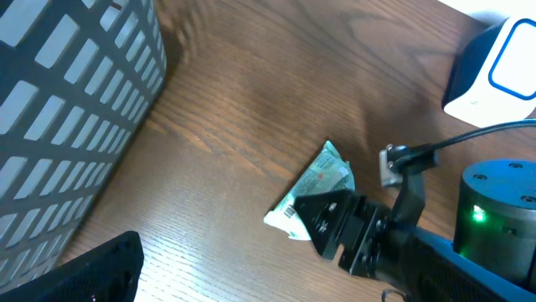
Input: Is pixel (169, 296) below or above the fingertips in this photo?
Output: Below
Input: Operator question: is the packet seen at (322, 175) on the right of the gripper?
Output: Yes
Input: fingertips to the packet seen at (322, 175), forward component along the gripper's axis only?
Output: Approximately 20.5 centimetres
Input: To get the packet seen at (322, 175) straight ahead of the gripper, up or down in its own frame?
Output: Down
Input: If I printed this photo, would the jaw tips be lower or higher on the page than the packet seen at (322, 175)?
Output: Lower
